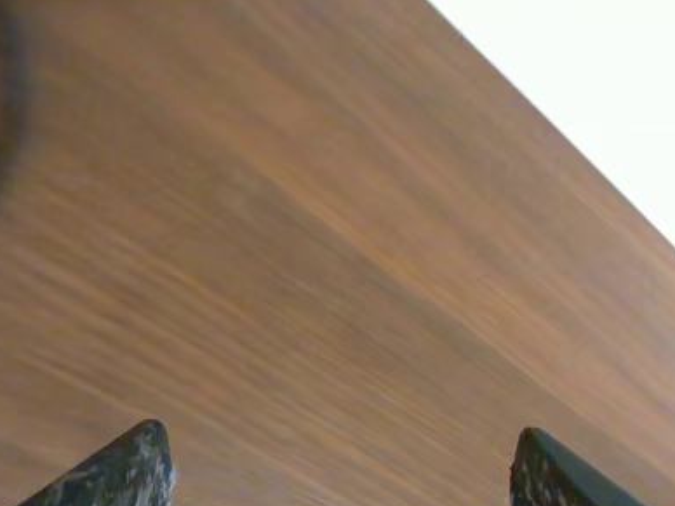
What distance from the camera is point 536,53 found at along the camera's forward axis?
0.31 m

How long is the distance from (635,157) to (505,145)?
0.09 metres

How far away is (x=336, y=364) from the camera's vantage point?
245mm

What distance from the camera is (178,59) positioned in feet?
0.77

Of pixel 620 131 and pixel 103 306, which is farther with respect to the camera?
pixel 620 131

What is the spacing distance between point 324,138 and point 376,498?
0.530ft

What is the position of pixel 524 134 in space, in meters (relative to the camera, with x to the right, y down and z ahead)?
(0.110, -0.069, 0.329)

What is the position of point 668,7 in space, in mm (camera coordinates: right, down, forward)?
(155, -114, 258)

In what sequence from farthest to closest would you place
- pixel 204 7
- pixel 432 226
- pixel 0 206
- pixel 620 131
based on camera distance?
pixel 620 131
pixel 432 226
pixel 204 7
pixel 0 206

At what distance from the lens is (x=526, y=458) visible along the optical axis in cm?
9.1

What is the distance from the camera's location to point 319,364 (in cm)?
24.1

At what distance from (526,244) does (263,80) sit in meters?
0.17

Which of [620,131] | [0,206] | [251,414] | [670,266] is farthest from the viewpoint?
[670,266]

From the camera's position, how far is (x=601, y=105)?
0.32 meters

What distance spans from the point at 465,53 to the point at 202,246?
0.19 metres

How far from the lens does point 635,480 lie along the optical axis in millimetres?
324

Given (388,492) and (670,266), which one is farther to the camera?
(670,266)

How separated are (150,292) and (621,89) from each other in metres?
0.27

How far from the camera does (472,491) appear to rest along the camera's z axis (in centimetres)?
26.7

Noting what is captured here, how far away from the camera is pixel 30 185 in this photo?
0.20m

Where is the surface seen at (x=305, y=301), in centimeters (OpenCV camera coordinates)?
(-1.4, 2.1, 24.3)

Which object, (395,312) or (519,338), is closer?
(395,312)

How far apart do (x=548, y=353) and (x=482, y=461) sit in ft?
0.24
